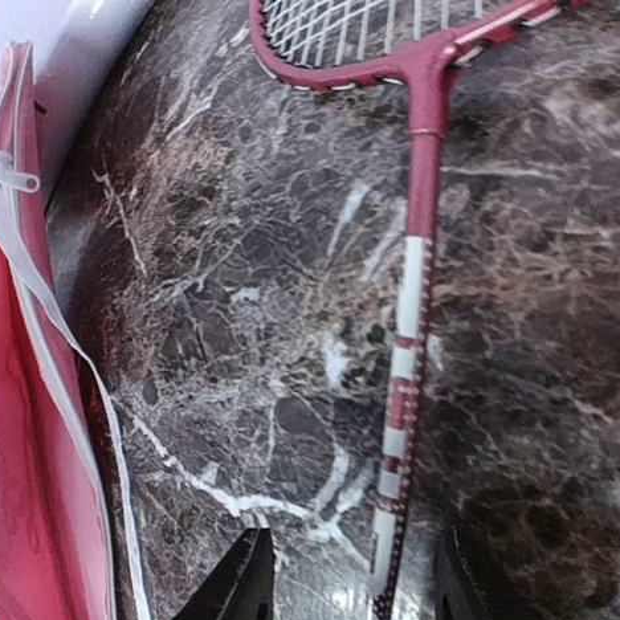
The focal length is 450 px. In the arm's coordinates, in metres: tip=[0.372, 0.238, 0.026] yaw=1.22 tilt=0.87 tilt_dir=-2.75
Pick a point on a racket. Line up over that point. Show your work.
Racket: at (319, 45)
Going straight down, the gripper lands at: (395, 531)
Error right in the image ≈ -0.027 m
Error up in the image ≈ 0.156 m
Image right, in the arm's axes = (cos(yaw), sin(yaw)) = (cos(1.22), sin(1.22)) = (0.344, 0.939)
Image up, in the arm's axes = (-sin(yaw), cos(yaw)) = (-0.939, 0.344)
Move = error right × image right + error up × image up = -0.027 × (0.344, 0.939) + 0.156 × (-0.939, 0.344) = (-0.156, 0.028) m
Goal = tip + move = (0.372, 0.238) + (-0.156, 0.028) = (0.216, 0.266) m
Distance to move = √((-0.156)² + 0.028²) = 0.158 m
Lined up before moving (within 0.02 m)? 0.158 ≥ 0.02, so no
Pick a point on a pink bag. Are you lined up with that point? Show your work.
Pink bag: at (25, 517)
Going straight down, the gripper lands at: (395, 531)
Error right in the image ≈ -0.229 m
Error up in the image ≈ -0.049 m, after correcting for the viewing angle (in raw pixels, the point is above the landing spot)
Image right, in the arm's axes = (cos(yaw), sin(yaw)) = (cos(1.22), sin(1.22)) = (0.344, 0.939)
Image up, in the arm's axes = (-sin(yaw), cos(yaw)) = (-0.939, 0.344)
Move = error right × image right + error up × image up = -0.229 × (0.344, 0.939) + (-0.049) × (-0.939, 0.344) = (-0.033, -0.232) m
Goal = tip + move = (0.372, 0.238) + (-0.033, -0.232) = (0.339, 0.006) m
Distance to move = √((-0.033)² + (-0.232)²) = 0.234 m
Lined up (within 0.02 m)? 0.234 ≥ 0.02, so no
